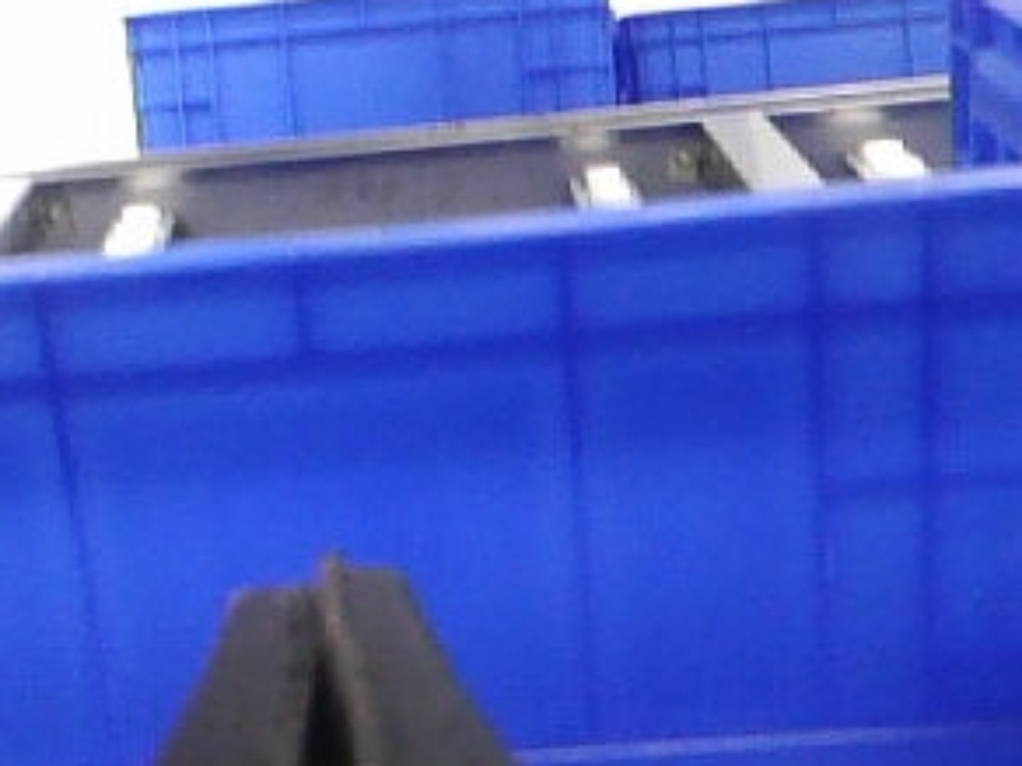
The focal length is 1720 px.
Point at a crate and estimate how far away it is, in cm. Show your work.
Pixel: (519, 43)
Opposite edges: (136, 85), (609, 37)
Apparent span = √((609 - 136)² + (85 - 37)²) = 475 px
Physical span ≈ 41.7 cm
Distance = focal length · physical span / apparent span = 1720 · 41.7 / 475 = 151.0 cm
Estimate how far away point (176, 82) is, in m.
1.521
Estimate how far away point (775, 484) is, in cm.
46.6
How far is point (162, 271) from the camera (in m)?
0.455
